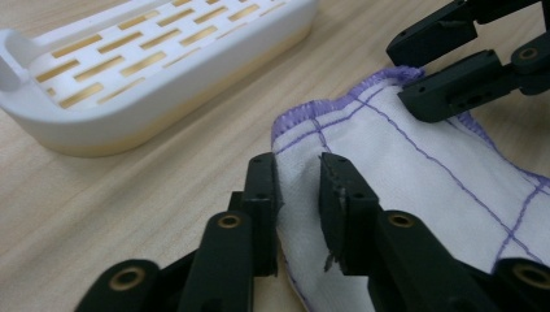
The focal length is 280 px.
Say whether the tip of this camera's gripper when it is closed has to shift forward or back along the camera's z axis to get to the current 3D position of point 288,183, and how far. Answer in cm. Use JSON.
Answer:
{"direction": "back", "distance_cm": 2.0}

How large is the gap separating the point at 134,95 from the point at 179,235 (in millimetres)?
54

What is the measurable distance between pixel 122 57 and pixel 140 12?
32mm

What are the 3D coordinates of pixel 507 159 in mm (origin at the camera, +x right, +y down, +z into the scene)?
(119, 2, 143)

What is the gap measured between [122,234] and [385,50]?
0.537 ft

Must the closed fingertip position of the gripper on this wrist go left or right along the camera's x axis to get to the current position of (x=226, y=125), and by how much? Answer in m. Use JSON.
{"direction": "left", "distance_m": 0.032}

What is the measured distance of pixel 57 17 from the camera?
0.492 feet

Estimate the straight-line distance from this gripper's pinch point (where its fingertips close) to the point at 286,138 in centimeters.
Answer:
1.6

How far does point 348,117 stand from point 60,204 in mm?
122

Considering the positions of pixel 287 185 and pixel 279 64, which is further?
pixel 279 64

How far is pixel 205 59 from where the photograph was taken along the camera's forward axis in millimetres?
116

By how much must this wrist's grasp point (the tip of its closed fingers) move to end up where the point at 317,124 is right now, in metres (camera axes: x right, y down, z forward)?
(0.008, -0.021, 0.005)

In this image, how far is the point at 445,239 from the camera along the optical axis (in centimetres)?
9.7

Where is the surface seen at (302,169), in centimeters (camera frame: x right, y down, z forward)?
(1.0, 0.5, 9.8)

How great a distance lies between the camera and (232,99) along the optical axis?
13.9 cm

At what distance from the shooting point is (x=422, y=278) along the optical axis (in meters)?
0.051

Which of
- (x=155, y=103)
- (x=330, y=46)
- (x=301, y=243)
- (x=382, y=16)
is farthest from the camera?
(x=382, y=16)

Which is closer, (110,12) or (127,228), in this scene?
(127,228)

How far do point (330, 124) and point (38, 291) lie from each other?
0.393ft

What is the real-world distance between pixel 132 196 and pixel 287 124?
67 mm

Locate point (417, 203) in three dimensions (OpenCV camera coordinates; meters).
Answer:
(0.052, 0.017, 0.102)

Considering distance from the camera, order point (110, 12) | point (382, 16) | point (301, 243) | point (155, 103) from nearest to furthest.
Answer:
point (301, 243), point (155, 103), point (110, 12), point (382, 16)

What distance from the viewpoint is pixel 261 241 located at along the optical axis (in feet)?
0.237

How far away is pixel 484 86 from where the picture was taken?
11.8cm

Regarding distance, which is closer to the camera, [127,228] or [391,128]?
[127,228]

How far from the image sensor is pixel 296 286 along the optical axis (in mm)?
84

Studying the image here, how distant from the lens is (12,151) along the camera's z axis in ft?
0.366
